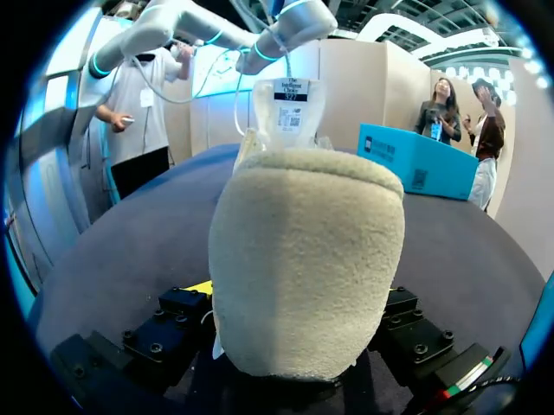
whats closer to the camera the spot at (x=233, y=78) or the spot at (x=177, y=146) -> spot at (x=233, y=78)
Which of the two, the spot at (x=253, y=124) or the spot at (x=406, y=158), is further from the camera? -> spot at (x=253, y=124)
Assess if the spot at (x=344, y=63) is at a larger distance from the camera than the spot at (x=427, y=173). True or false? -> true
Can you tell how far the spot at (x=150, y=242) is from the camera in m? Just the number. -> 0.18
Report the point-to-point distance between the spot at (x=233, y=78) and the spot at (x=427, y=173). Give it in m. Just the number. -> 1.81
